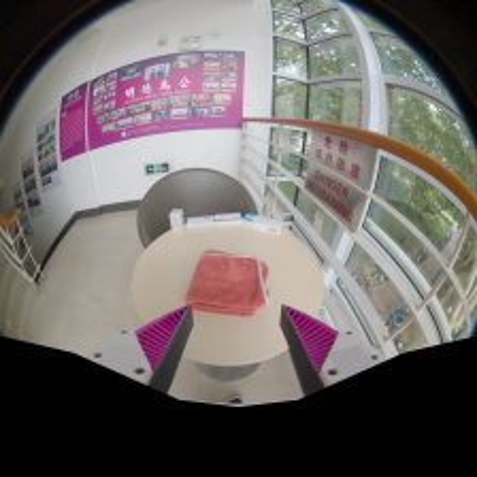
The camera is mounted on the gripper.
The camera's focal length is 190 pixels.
Query: Imagine someone sliding the pink towel near <222, 282> over to the curved wooden handrail near <369, 137>. Right or left, in the image?
Result: right
Query: Starting at the curved wooden handrail near <369, 137> in the picture, would you move down or up to reach the pink towel near <222, 282>?
Result: down
Query: Hey, quick question: would the pink towel near <222, 282> be narrow enough for the gripper if the fingers open to 0.1 m? True or false?
Result: false
